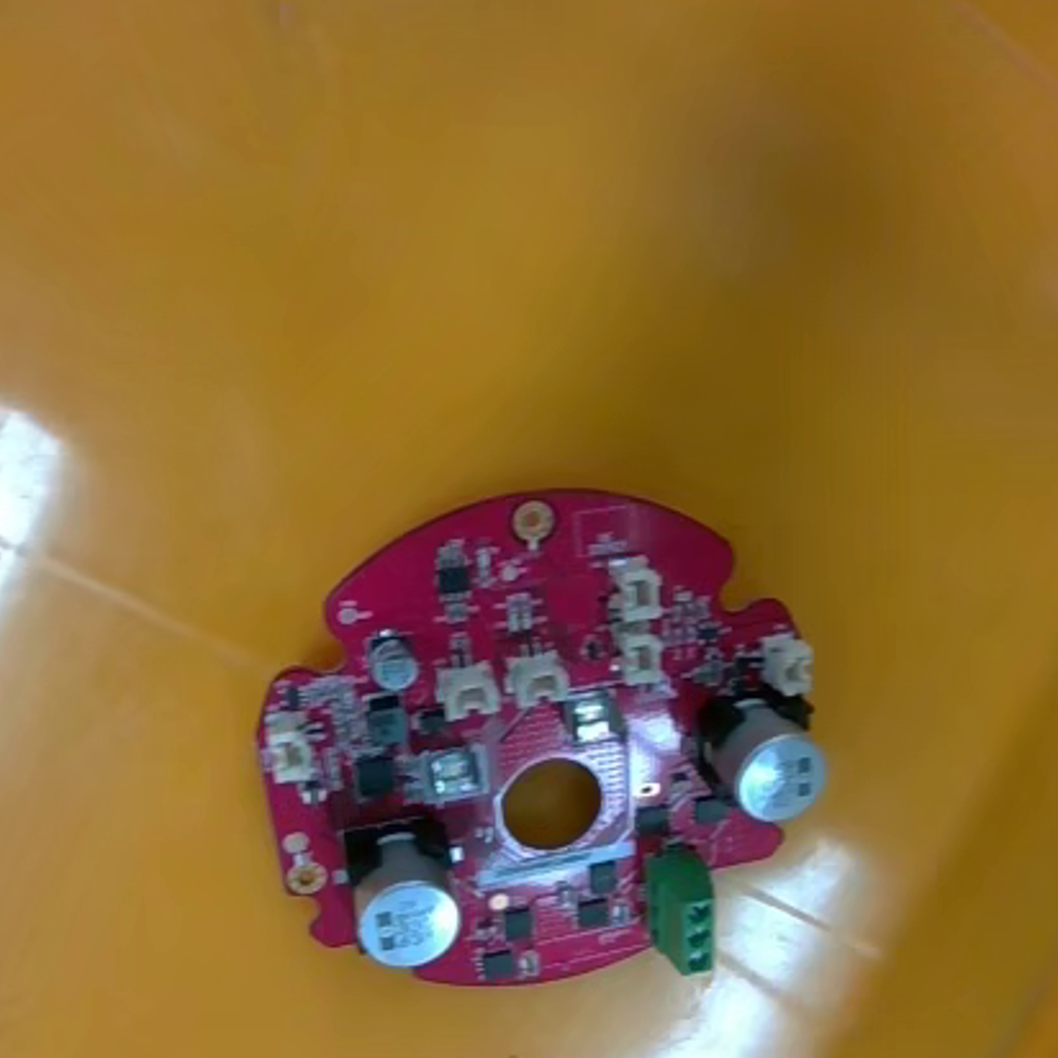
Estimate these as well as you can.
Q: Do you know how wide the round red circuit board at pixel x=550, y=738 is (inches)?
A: 3.5 inches
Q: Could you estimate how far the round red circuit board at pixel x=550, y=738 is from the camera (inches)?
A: 6.6 inches
